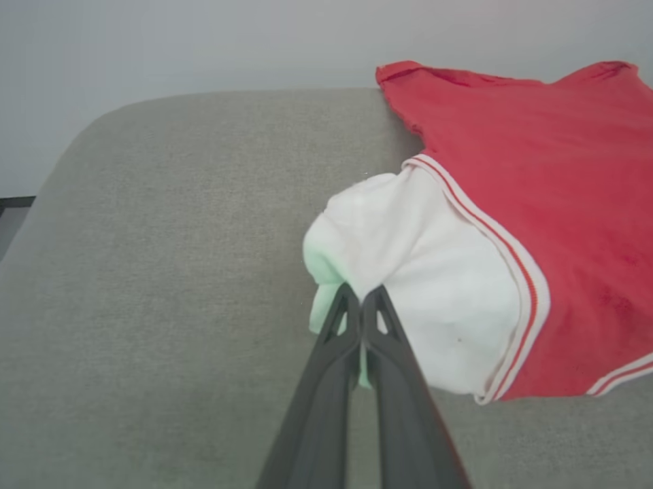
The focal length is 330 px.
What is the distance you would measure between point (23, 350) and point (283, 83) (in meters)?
0.496

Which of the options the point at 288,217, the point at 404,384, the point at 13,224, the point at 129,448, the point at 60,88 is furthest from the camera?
the point at 13,224

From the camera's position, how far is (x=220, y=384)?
20.9cm

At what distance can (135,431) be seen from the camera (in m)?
0.201

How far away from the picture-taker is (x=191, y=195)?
0.985 feet

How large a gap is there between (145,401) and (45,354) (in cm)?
8.9

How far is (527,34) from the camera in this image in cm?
48.9

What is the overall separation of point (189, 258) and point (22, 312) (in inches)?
5.11

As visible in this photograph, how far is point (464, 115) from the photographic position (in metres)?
0.311

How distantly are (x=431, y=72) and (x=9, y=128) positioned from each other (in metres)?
0.767

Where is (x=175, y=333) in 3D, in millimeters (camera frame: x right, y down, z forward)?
(-100, 59, 231)

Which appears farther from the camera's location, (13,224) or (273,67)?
(13,224)

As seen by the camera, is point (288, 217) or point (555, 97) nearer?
point (288, 217)

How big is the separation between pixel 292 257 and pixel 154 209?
0.133 metres

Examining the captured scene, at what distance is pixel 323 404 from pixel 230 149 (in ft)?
1.011

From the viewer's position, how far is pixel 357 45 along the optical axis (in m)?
0.521

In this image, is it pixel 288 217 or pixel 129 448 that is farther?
pixel 288 217

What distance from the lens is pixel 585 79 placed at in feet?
1.243

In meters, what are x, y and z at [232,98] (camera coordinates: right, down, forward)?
(-0.105, -0.165, 0.396)

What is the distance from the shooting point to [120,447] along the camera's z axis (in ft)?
0.650

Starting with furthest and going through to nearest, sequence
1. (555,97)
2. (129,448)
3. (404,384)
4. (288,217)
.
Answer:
1. (555,97)
2. (288,217)
3. (129,448)
4. (404,384)

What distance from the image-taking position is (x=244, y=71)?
564 mm

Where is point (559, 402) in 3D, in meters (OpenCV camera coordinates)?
(0.141, 0.096, 0.181)
